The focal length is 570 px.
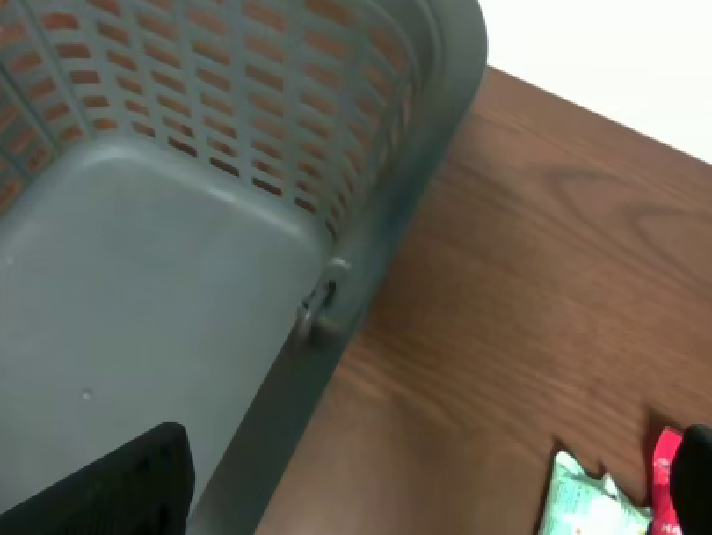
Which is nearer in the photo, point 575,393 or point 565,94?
point 575,393

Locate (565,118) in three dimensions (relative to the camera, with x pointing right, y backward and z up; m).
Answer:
(0.213, -0.558, 0.152)

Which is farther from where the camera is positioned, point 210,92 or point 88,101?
point 88,101

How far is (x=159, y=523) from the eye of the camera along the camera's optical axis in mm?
95

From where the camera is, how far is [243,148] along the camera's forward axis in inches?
16.20

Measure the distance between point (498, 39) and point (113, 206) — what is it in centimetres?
38.0

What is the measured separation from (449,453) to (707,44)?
404 millimetres

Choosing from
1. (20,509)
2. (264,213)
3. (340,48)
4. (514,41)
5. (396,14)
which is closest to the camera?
(20,509)

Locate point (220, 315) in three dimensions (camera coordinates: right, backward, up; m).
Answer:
(-0.096, -0.429, -0.035)

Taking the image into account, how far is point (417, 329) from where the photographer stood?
1.530ft

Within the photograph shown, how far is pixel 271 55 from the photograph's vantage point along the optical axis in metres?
0.318

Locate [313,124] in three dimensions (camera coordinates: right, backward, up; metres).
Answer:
(-0.025, -0.352, 0.087)

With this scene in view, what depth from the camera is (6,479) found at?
386 millimetres

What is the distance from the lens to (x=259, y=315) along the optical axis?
1.411ft

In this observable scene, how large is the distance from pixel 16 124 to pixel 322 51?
0.230m

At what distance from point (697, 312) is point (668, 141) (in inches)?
7.33

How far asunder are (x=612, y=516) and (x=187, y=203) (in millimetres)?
394

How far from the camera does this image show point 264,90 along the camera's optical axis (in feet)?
1.130

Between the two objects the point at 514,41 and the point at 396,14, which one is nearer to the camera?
the point at 396,14

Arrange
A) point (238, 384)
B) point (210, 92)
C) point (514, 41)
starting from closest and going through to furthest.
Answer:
point (210, 92) < point (238, 384) < point (514, 41)

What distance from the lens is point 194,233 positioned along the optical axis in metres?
0.450

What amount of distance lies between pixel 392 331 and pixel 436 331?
36 millimetres

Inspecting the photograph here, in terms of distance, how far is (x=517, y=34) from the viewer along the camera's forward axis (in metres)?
0.533
